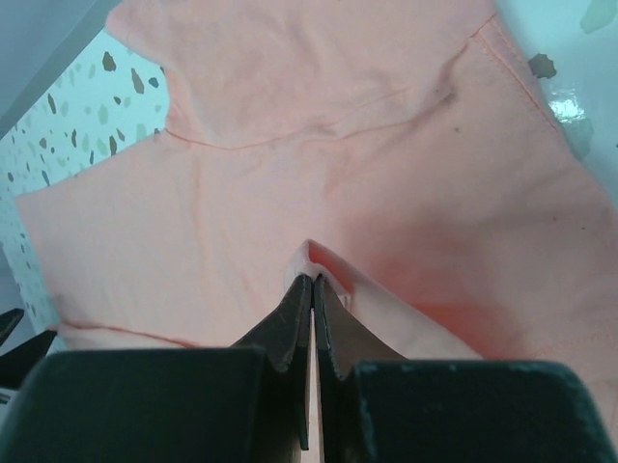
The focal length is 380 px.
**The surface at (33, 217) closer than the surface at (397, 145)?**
no

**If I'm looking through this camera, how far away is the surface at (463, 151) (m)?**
0.164 metres

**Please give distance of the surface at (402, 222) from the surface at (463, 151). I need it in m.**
0.045 metres

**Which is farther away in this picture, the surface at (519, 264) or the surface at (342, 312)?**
the surface at (519, 264)

